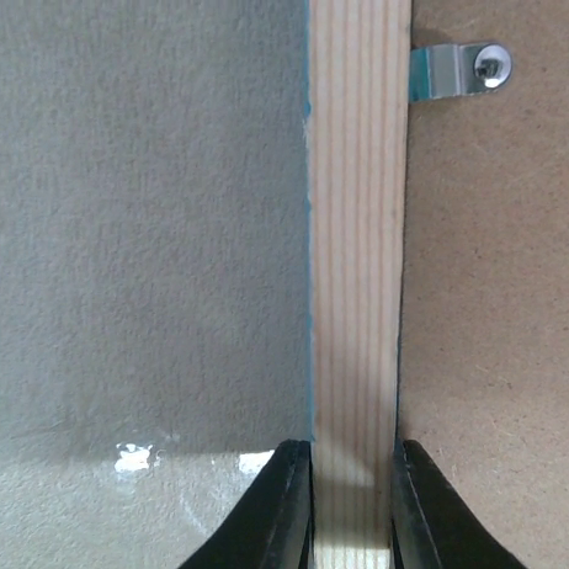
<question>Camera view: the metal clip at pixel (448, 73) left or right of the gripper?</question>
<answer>right</answer>
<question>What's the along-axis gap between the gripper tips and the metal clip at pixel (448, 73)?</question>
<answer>0.6in</answer>
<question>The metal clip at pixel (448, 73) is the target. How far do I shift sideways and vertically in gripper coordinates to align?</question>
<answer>right by 0.6in and up by 2.8in</answer>
